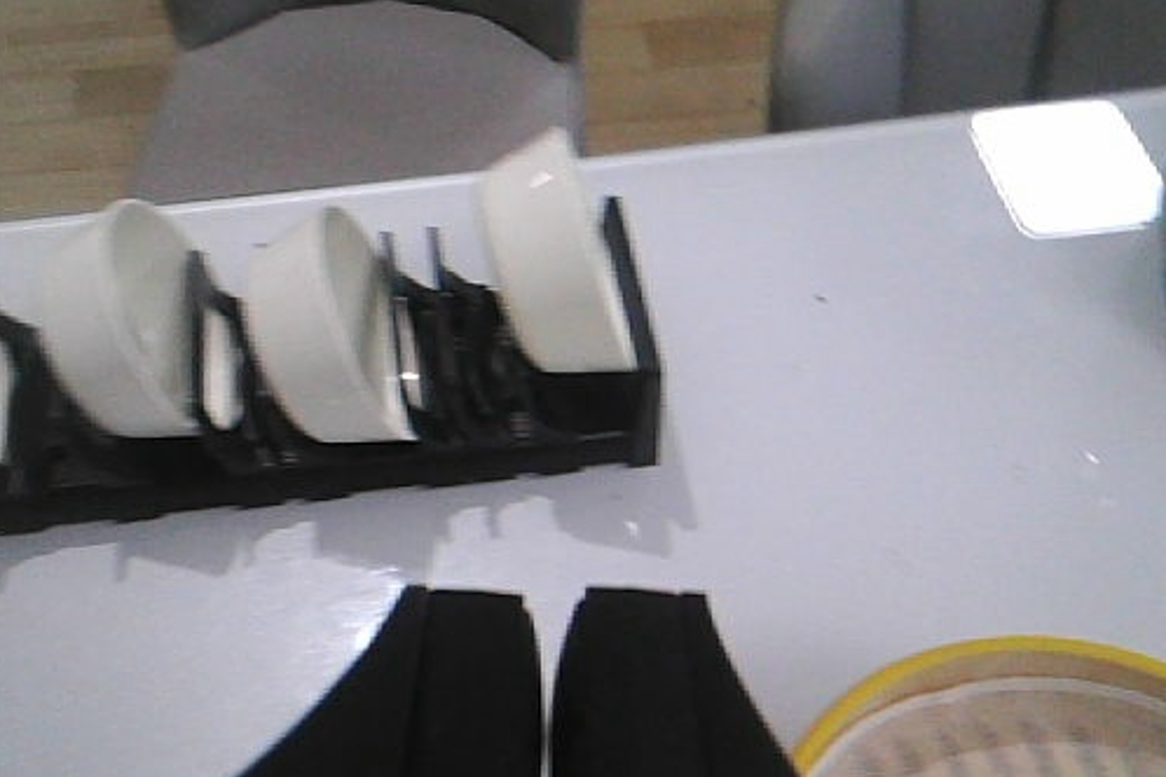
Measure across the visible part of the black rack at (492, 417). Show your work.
True size ≈ 11.5 cm
Edge pixels: (214, 286), (238, 504)
Size in the image = √((238 - 214)² + (504 - 286)²) = 219 px
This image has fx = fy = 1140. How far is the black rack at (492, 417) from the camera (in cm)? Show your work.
Depth = focal length · true size / size in the image = 1140 · 11.5 / 219 = 59.9 cm
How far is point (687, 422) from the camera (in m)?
0.610
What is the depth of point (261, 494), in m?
0.578
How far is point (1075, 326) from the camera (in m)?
0.645
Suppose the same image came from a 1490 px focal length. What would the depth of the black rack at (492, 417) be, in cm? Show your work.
Depth = focal length · true size / size in the image = 1490 · 11.5 / 219 = 78.2 cm
